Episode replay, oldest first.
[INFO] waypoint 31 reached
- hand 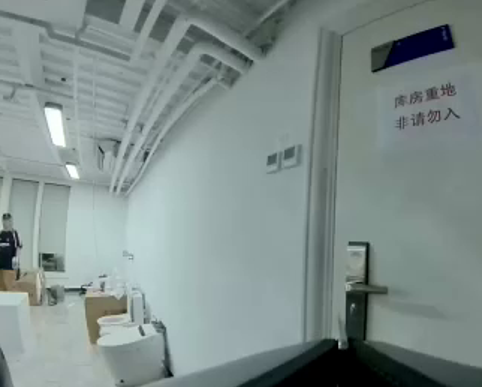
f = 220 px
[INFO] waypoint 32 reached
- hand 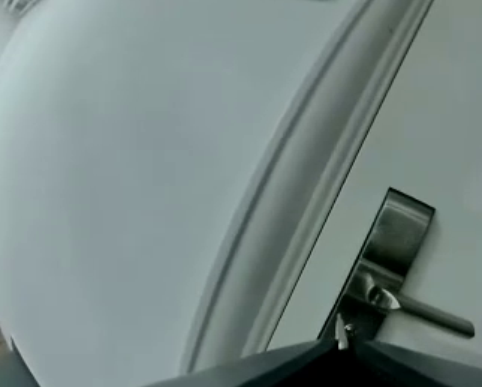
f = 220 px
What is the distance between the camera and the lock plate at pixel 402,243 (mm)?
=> About 222 mm.
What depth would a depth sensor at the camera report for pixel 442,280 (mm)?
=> About 195 mm.
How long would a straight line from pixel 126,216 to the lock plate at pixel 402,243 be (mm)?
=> About 466 mm.
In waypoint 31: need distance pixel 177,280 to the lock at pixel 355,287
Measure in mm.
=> About 1692 mm.
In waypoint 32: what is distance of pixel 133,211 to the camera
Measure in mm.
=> About 436 mm.
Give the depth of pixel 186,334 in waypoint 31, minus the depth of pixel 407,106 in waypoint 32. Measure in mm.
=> 1420 mm.
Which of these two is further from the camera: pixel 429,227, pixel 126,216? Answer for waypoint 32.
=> Pixel 126,216.
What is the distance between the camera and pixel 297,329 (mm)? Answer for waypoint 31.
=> About 713 mm.
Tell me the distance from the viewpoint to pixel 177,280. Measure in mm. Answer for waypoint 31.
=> About 1923 mm.
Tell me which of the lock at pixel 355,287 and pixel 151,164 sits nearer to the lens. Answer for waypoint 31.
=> The lock at pixel 355,287.
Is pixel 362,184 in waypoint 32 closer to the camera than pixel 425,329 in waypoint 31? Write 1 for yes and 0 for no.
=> 1
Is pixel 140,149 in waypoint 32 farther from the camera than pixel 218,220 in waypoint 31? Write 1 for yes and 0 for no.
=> 0
